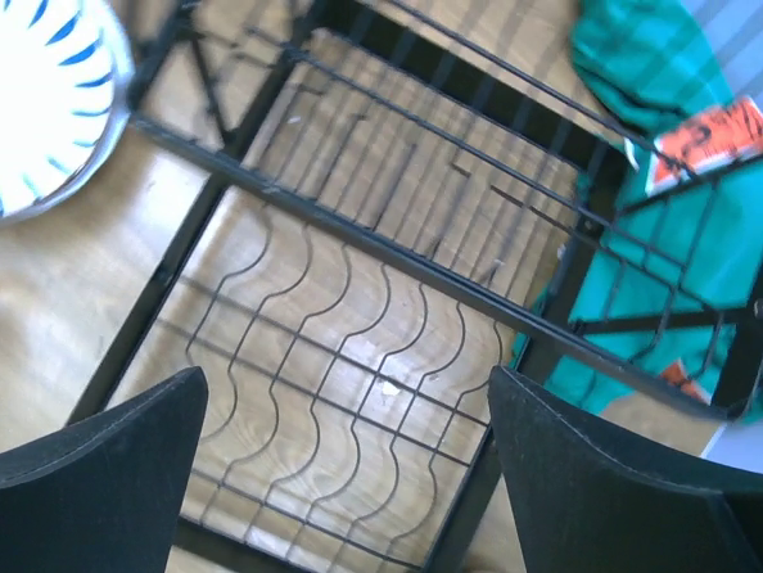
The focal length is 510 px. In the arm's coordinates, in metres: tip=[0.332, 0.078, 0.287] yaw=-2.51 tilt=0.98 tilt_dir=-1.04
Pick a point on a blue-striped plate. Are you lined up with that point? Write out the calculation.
Blue-striped plate: at (32, 61)
Going straight down, the gripper lands at: (308, 367)
Gap right in the image: about -0.206 m
Gap up in the image: about 0.226 m
Image right, in the arm's axes = (cos(yaw), sin(yaw)) = (cos(-2.51), sin(-2.51)) = (-0.807, -0.590)
Image up, in the arm's axes = (-sin(yaw), cos(yaw)) = (0.590, -0.807)
Move = gap right * image right + gap up * image up = -0.206 * (-0.807, -0.590) + 0.226 * (0.590, -0.807) = (0.300, -0.061) m
Target = tip + move = (0.332, 0.078) + (0.300, -0.061) = (0.632, 0.017) m
Distance to move = sqrt(0.300^2 + (-0.061)^2) = 0.306 m
Lined up (within 0.02 m)? 0.306 >= 0.02, so no
